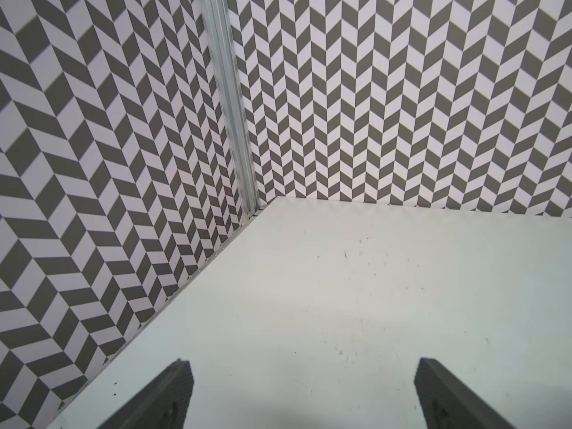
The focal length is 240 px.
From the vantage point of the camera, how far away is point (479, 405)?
0.066 m

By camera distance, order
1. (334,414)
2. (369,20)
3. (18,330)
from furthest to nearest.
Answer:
1. (369,20)
2. (18,330)
3. (334,414)

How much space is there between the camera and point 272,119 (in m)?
0.487

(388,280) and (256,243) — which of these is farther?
(256,243)

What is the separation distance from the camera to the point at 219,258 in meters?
0.359

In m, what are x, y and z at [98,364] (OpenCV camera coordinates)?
(-0.239, 0.179, 0.294)

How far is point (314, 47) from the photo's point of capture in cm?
41.5

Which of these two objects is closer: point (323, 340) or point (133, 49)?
point (323, 340)

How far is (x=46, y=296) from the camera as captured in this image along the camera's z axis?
24.0 centimetres

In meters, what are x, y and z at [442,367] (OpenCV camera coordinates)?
(0.055, 0.050, 0.083)

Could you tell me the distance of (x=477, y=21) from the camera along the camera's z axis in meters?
0.349

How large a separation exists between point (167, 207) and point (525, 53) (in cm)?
56.7

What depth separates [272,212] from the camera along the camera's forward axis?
0.481 meters

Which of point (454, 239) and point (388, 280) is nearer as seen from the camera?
point (388, 280)

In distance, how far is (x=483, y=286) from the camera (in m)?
0.277

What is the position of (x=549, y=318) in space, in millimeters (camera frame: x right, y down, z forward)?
(263, 97, 238)

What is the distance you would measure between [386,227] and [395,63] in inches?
9.79

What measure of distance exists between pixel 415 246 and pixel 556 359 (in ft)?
0.563

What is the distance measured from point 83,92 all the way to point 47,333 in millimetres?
242

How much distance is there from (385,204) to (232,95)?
0.363 meters

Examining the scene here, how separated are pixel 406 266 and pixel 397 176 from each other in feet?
0.676

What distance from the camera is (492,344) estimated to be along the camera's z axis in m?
0.218

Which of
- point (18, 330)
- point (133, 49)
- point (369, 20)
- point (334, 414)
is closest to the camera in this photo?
point (334, 414)
